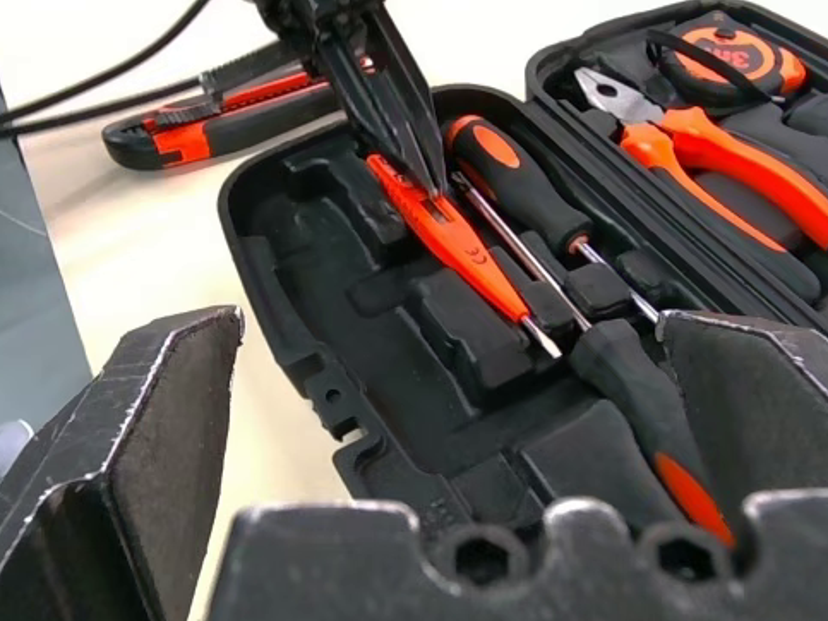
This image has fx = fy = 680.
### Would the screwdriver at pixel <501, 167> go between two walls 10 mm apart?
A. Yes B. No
B

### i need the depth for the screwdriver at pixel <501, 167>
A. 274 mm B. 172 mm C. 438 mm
A

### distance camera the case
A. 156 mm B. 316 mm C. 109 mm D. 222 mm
D

